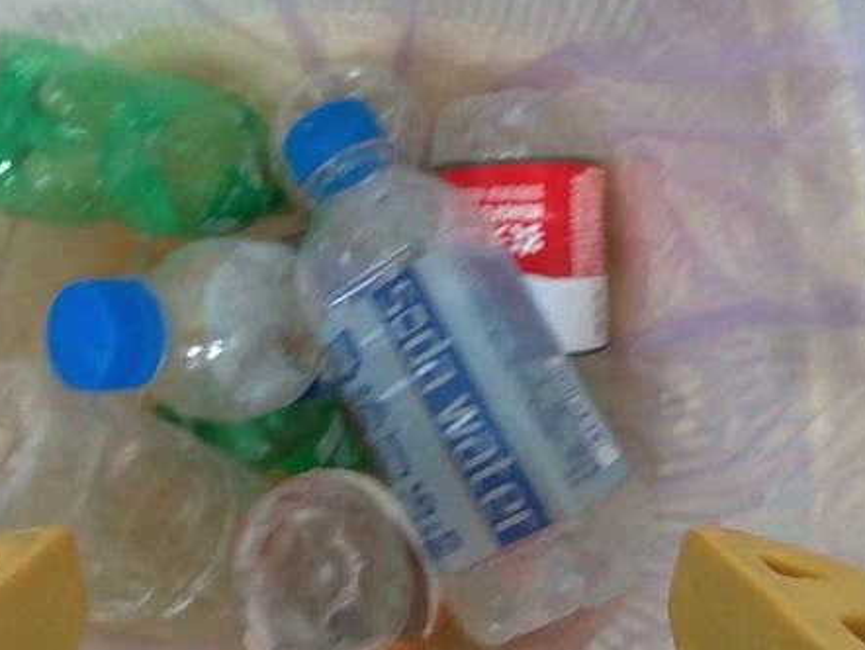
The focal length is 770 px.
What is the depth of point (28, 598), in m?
0.08
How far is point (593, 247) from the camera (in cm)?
24.6
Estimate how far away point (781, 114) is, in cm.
16.4
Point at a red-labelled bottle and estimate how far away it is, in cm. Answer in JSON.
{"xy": [543, 239], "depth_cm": 24.1}
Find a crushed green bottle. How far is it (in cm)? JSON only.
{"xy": [104, 143], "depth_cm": 24.5}
